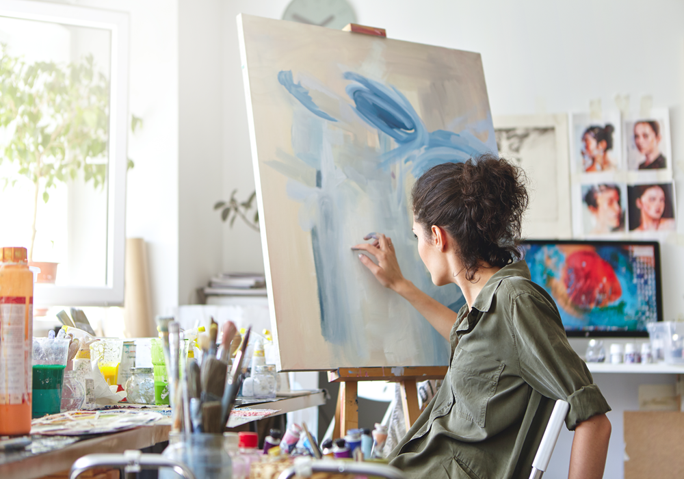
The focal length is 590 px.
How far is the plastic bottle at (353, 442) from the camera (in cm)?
80.9
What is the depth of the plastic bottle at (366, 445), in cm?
81.0
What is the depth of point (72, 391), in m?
1.125
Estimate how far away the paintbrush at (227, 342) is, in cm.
80.7
